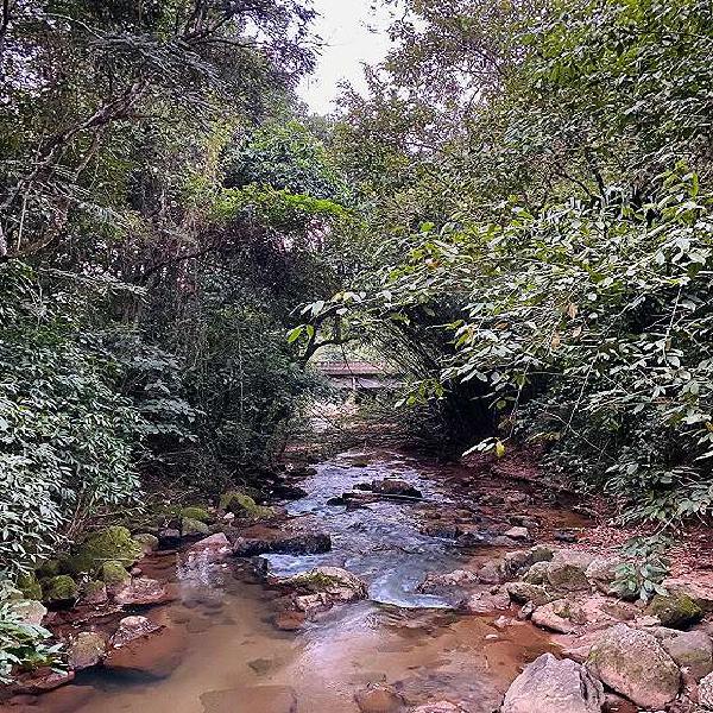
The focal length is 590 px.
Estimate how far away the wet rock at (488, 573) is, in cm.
495.7
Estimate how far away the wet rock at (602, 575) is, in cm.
429.7
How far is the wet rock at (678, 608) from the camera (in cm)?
359.0
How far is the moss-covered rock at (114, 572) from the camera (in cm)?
464.1
